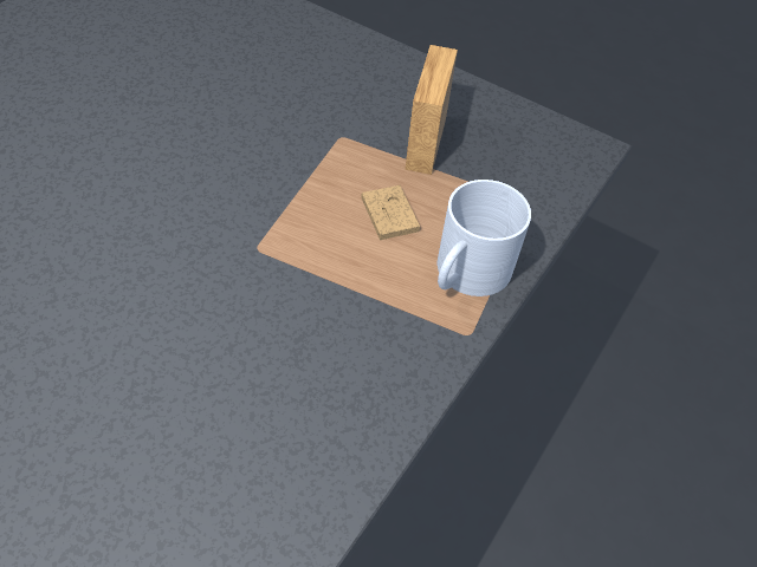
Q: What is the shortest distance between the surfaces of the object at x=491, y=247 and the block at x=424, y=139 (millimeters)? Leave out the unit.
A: 112
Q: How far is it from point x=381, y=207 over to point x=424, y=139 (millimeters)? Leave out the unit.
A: 101
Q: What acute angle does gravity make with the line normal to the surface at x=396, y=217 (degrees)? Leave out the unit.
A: 0
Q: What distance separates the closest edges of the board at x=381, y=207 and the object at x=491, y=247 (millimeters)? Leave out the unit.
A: 37
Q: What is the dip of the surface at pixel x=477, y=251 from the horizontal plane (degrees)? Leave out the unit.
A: 90
